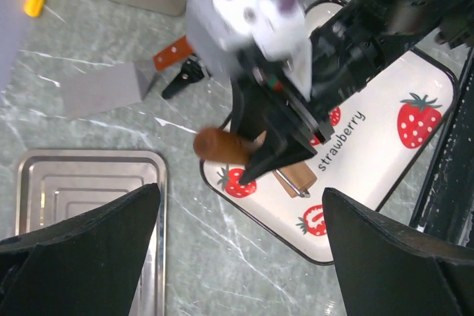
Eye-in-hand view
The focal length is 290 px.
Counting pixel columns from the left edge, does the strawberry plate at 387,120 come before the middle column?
No.
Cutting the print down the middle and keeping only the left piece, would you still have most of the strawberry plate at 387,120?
No.
